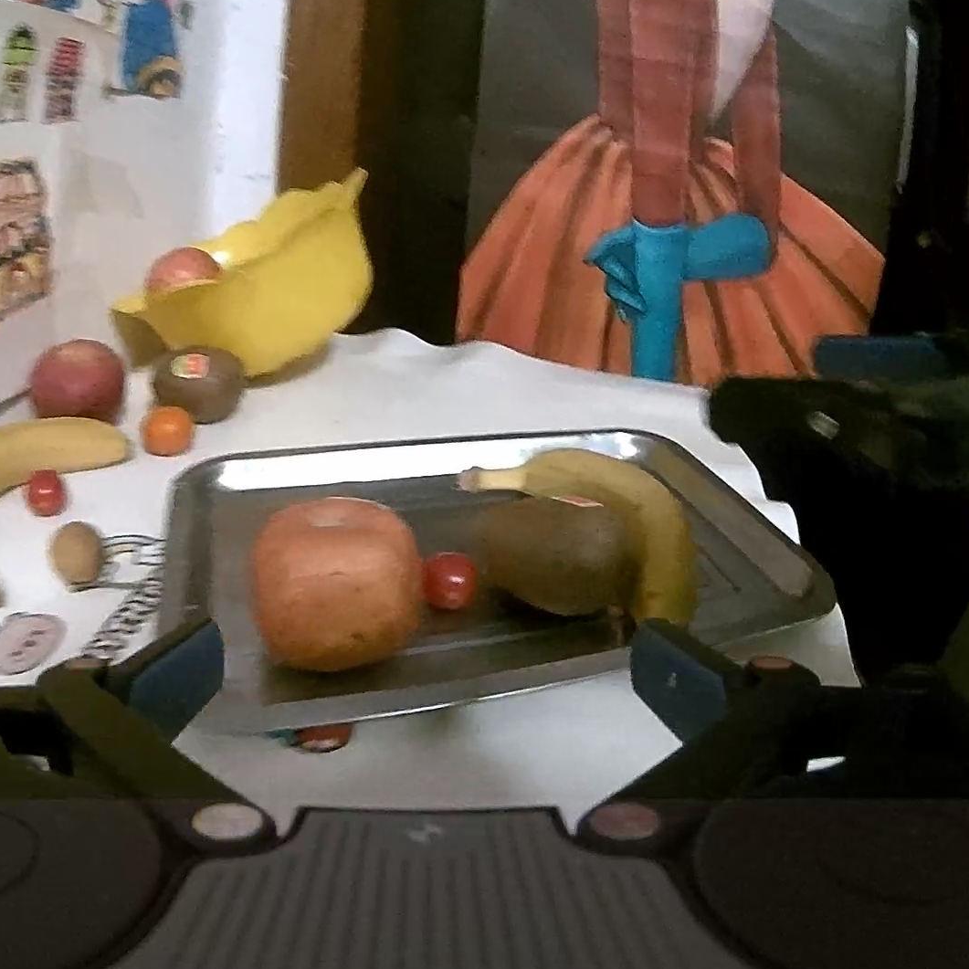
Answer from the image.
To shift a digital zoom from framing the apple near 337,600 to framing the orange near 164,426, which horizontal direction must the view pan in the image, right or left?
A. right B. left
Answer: B
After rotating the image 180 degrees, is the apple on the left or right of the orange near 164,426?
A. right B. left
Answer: B
